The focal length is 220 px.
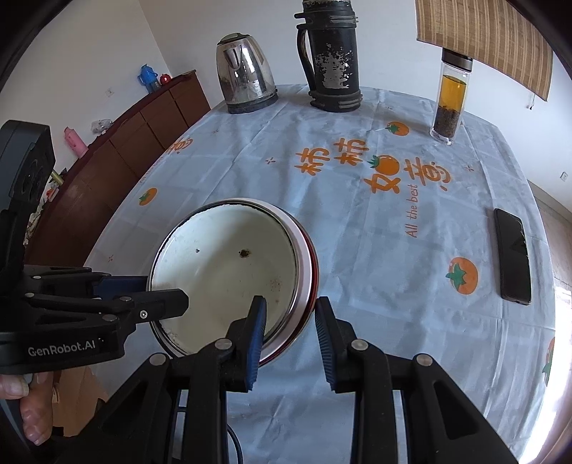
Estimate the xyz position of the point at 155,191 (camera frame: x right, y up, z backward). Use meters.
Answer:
(-0.302, 0.123, -0.423)

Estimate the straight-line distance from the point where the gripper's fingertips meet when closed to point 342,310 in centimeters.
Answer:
12.6

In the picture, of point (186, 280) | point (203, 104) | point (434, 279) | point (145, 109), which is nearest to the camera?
point (186, 280)

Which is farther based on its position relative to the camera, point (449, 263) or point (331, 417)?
point (449, 263)

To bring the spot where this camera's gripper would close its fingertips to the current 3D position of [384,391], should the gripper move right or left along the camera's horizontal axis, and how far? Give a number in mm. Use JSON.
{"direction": "right", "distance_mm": 28}

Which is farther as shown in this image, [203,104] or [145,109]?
[203,104]

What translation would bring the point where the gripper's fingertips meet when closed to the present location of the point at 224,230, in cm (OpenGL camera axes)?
(-5.1, 4.8, -3.8)

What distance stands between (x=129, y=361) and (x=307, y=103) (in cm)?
69.0

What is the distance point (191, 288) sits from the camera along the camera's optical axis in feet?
0.539

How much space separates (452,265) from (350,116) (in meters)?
0.393

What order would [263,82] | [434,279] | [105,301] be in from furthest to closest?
[263,82] → [434,279] → [105,301]

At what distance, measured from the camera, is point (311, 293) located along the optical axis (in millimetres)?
116

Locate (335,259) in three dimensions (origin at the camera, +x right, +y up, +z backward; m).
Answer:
(0.058, -0.017, -0.266)

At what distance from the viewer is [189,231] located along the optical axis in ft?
0.511

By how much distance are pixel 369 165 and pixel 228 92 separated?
466mm

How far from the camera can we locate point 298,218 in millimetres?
307

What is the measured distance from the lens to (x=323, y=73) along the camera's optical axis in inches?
14.97

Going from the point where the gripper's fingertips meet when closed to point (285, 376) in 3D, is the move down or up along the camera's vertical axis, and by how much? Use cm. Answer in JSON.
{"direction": "down", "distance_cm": 10.4}

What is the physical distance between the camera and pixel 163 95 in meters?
1.513

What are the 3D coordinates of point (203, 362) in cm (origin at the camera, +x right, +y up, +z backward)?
(-3.0, -4.2, -6.6)

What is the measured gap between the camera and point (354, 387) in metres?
0.065

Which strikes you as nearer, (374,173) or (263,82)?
(374,173)

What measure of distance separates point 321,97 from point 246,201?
455 millimetres

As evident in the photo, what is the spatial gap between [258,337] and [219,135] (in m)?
0.539

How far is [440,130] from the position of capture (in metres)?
0.340

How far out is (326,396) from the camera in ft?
0.616

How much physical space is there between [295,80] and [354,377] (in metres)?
2.106
